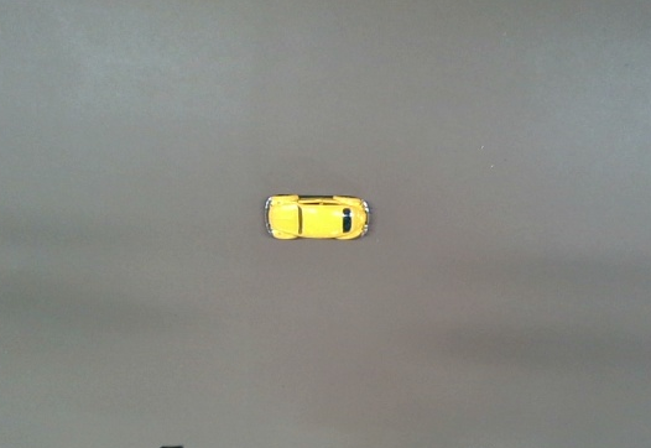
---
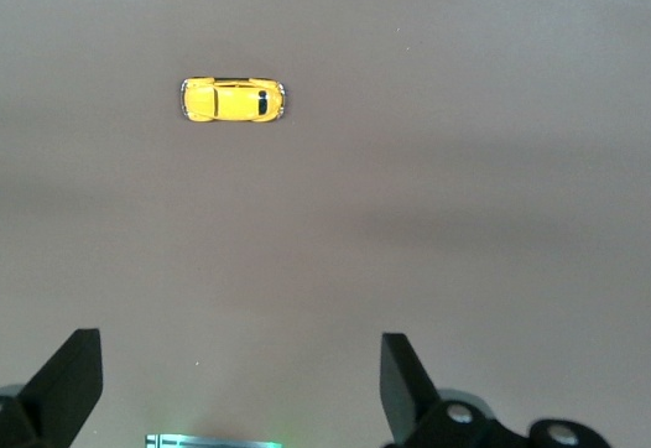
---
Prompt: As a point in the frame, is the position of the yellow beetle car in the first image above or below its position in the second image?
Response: below

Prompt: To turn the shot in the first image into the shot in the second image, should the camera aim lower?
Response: yes

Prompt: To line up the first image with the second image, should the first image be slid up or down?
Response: up

